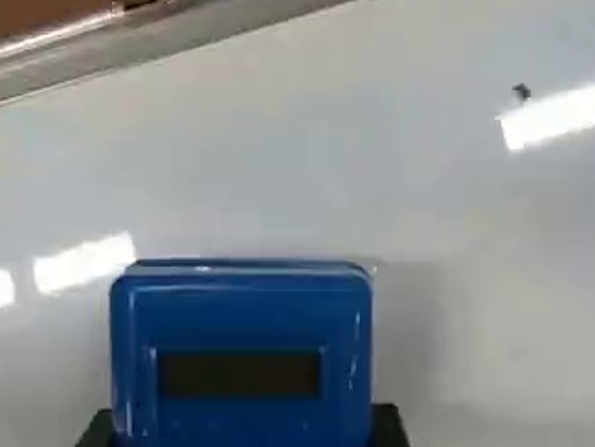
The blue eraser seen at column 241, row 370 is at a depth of 133 mm.
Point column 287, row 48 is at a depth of 173 mm.
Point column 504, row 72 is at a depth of 165 mm.
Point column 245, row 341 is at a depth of 133 mm.
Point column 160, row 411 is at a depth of 133 mm.
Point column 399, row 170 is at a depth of 169 mm.
